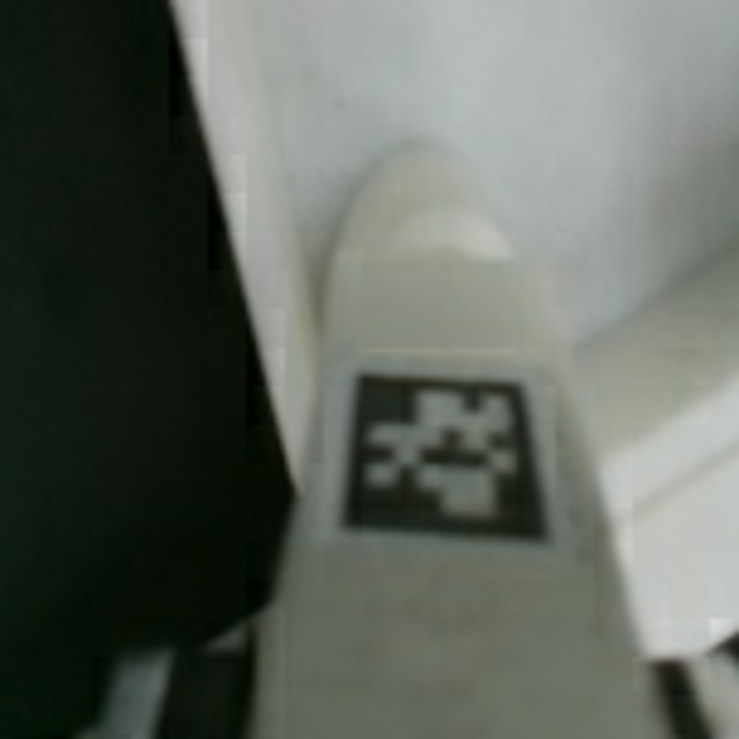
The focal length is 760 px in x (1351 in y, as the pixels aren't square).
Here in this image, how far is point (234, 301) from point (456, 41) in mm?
51

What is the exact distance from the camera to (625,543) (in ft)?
0.44

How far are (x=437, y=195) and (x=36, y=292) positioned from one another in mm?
76

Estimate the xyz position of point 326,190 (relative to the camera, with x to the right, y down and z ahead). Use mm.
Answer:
(-8, -19, 141)

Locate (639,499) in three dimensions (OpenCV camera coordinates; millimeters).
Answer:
(46, 13, 132)

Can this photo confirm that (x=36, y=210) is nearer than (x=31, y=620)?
Yes

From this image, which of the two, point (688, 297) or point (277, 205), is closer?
point (277, 205)

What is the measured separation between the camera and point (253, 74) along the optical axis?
0.13 m

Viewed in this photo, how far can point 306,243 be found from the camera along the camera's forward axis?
0.469 ft

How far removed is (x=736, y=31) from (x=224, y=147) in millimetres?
97

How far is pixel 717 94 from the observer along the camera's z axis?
0.14 meters

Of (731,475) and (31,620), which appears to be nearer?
(731,475)

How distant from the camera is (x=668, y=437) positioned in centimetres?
13.0

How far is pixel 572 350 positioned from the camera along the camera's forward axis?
15.4 cm

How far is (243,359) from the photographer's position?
0.494 feet

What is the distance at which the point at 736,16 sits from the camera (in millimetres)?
141

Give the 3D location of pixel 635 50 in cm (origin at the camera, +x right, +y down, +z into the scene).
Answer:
(4.9, -3.3, 14.1)

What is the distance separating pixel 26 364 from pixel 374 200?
0.229ft

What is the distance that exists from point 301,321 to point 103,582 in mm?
63

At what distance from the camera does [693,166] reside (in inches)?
5.78

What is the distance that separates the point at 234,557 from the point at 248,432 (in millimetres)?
17
